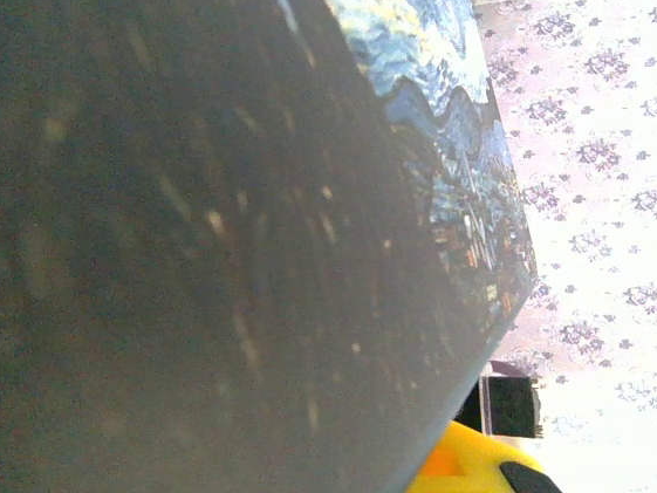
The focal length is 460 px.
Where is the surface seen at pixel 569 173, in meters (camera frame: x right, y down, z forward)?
(0.315, -0.095, 0.602)

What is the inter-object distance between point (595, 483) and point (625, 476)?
0.114 ft

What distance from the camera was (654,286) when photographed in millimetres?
555

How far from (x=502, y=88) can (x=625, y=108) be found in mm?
153

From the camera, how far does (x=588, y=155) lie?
0.594 meters

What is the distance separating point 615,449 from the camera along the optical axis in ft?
1.840

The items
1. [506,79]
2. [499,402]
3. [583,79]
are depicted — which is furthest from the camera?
[506,79]

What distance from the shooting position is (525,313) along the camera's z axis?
61.5 centimetres

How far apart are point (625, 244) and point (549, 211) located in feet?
0.313

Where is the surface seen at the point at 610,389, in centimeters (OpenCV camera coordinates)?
(34.6, 17.5, 56.7)

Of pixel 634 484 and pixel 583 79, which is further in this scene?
pixel 583 79

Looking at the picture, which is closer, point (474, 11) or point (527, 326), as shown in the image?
point (527, 326)

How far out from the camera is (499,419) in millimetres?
180

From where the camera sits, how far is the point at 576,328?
0.587 m

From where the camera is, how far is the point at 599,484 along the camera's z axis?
0.565m

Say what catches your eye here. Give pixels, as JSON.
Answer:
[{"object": "blue painted lid", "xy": [431, 100]}]

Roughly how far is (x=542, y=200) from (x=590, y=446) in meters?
0.314

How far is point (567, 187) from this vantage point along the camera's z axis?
602 mm
